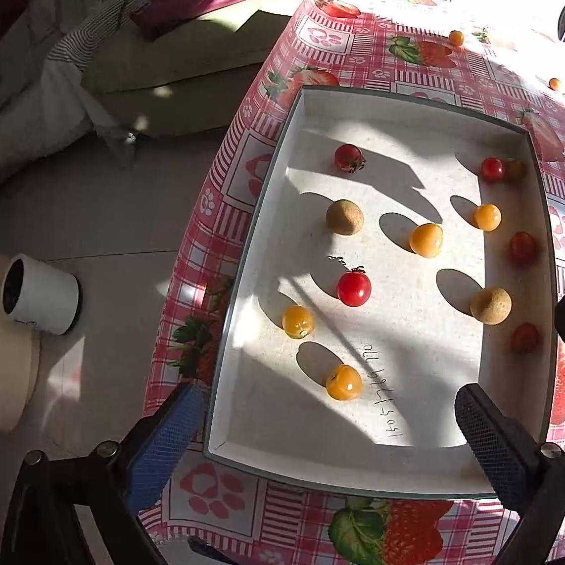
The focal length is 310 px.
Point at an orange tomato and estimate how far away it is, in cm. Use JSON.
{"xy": [343, 383], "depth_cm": 17.5}
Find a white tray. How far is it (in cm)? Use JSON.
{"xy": [275, 196], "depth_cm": 21.8}
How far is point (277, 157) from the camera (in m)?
0.206
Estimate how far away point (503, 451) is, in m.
0.069
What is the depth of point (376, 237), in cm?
21.8
